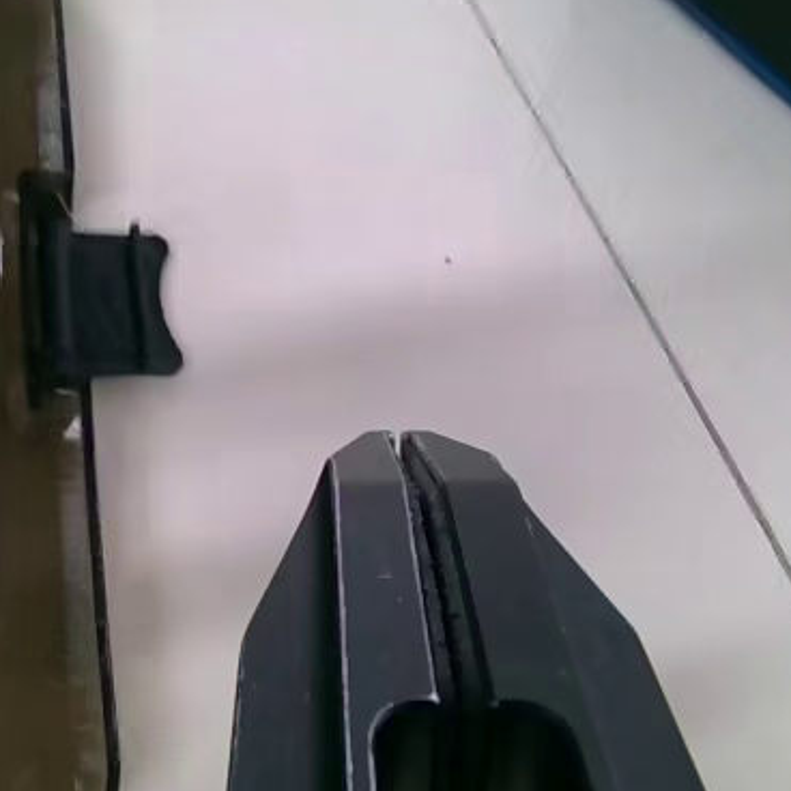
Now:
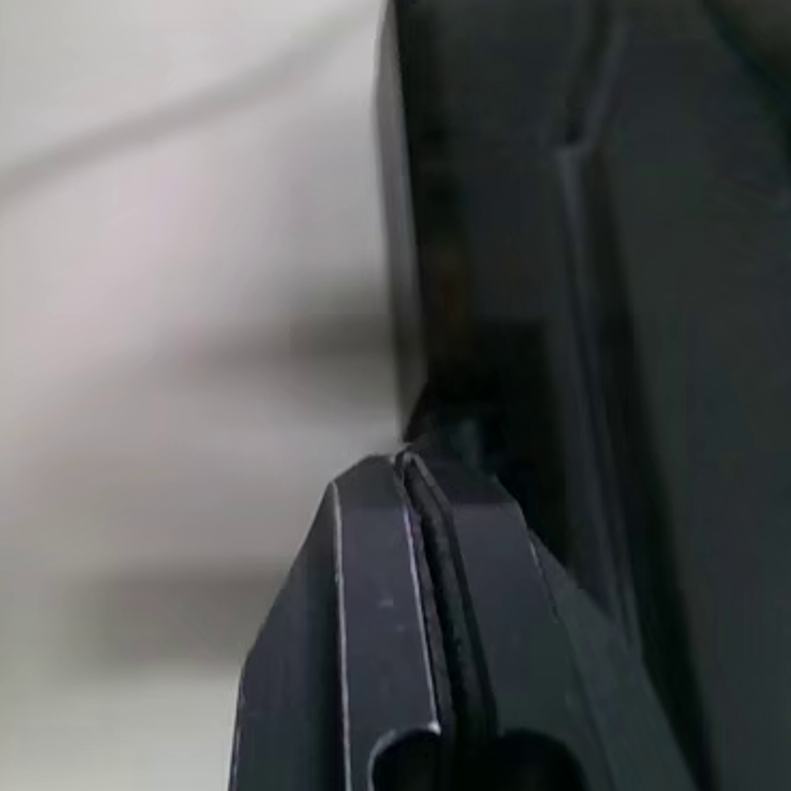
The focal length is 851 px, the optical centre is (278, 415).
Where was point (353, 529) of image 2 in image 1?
on the gripper
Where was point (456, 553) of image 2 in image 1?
on the gripper
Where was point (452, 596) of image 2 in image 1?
on the gripper
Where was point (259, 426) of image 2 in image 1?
out of view
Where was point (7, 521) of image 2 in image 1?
out of view
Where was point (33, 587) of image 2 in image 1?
out of view
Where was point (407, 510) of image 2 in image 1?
on the gripper
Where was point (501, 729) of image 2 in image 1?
on the gripper
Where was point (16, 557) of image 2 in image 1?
out of view
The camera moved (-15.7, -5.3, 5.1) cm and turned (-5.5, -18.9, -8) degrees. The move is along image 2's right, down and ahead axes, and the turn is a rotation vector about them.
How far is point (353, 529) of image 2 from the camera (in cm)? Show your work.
Same point in image 1: it moves with the camera, so can't triangulate
Depth ≈ 7.3 cm
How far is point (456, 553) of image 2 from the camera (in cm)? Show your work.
Same point in image 1: it moves with the camera, so can't triangulate
Depth ≈ 7.0 cm
